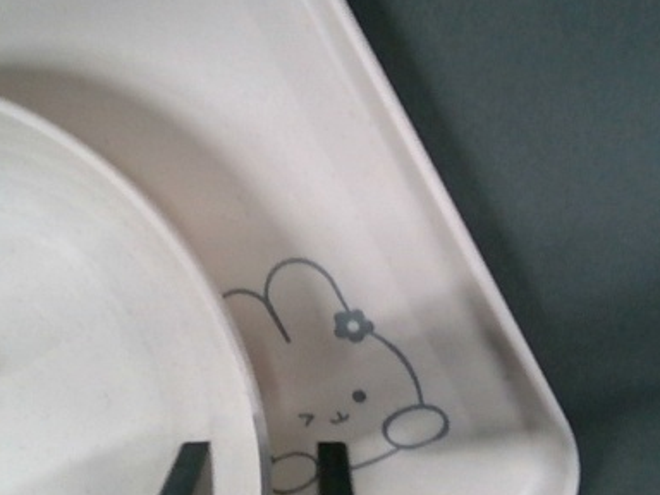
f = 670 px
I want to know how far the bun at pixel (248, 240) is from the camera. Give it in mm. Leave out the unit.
no bun in this image

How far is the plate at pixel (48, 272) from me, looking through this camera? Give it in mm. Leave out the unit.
193

